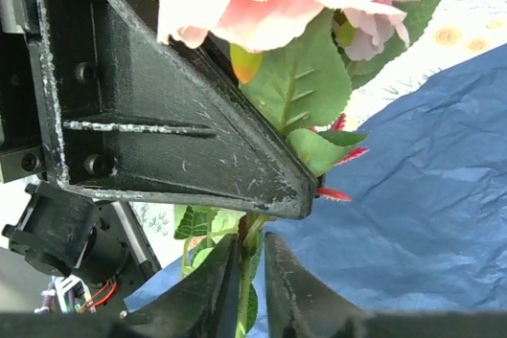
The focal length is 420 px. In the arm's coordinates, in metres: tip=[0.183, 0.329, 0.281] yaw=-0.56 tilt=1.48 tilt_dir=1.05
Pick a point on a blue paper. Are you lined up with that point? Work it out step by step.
Blue paper: at (498, 217)
Spot straight below the gripper: (250, 242)
Gap right in the image ~ 0.136 m
Gap up in the image ~ 0.123 m
Image right, in the arm's axes = (cos(yaw), sin(yaw)) = (cos(-0.56), sin(-0.56)) = (0.847, -0.531)
Image up, in the arm's axes = (-sin(yaw), cos(yaw)) = (0.531, 0.847)
Move = gap right * image right + gap up * image up = 0.136 * (0.847, -0.531) + 0.123 * (0.531, 0.847) = (0.181, 0.032) m
Goal = tip + move = (0.183, 0.329) + (0.181, 0.032) = (0.364, 0.361) m
Length of the move = sqrt(0.181**2 + 0.032**2) = 0.184 m
Lined up (within 0.02 m)? 0.184 >= 0.02, so no
